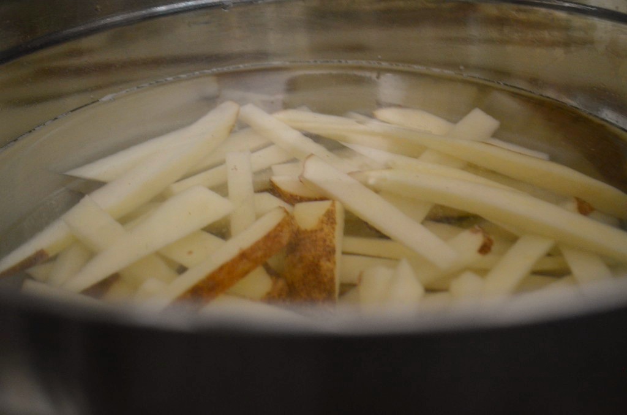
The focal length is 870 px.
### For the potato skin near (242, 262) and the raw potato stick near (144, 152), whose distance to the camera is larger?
That's the raw potato stick.

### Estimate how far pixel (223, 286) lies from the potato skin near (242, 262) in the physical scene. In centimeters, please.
Roughly 1.1 cm.

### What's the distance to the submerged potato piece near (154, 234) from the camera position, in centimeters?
The camera is 29.5 cm from the submerged potato piece near (154, 234).

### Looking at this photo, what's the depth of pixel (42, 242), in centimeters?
30.5 cm, roughly.

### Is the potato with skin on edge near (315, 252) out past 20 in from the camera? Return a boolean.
False

